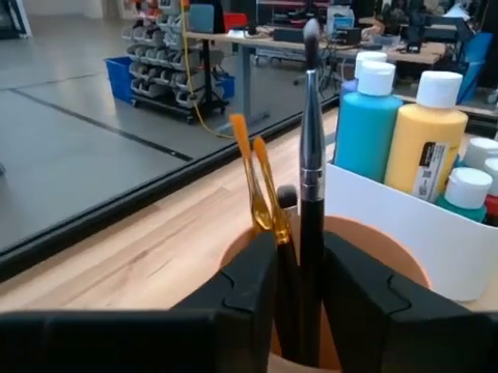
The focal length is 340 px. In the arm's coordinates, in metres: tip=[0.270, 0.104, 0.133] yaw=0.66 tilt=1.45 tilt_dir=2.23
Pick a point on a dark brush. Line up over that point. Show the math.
Dark brush: pixel (308, 187)
Where the gripper would land: (298, 247)
Gap right in the image: about 0.001 m
Gap up in the image: about -0.007 m (measured parallel to the ground, though from here the point appears above the landing spot)
Image right, in the arm's axes = (cos(yaw), sin(yaw)) = (cos(0.66), sin(0.66)) = (0.790, 0.613)
Image up, in the arm's axes = (-sin(yaw), cos(yaw)) = (-0.613, 0.790)
Move = gap right * image right + gap up * image up = 0.001 * (0.790, 0.613) + (-0.007) * (-0.613, 0.790) = (0.005, -0.005) m
New position = tip + move = (0.270, 0.104) + (0.005, -0.005) = (0.275, 0.099) m
Distance to move = sqrt(0.005^2 + (-0.005)^2) = 0.007 m
Lined up already (within 0.02 m)? 0.007 < 0.02, so yes
